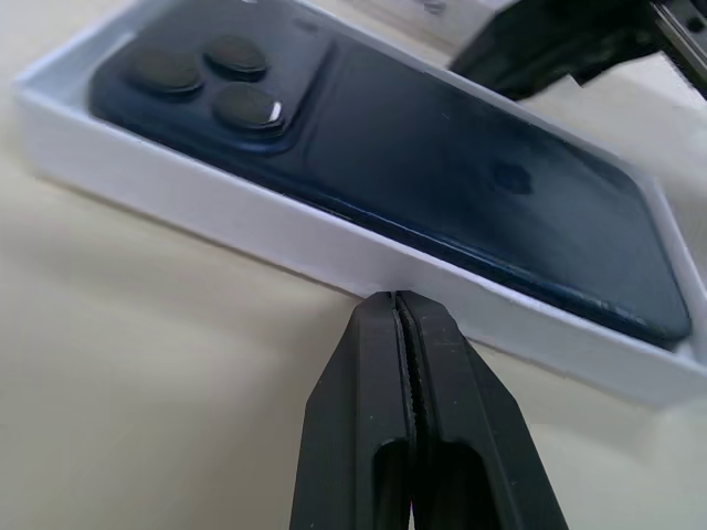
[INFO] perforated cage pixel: No perforated cage in this image.
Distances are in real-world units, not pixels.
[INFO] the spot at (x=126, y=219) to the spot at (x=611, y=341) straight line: 12 cm.
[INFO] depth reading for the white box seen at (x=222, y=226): 10 cm.
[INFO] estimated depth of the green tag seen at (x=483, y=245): Can't see any green tag.
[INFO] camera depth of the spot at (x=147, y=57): 9 cm.
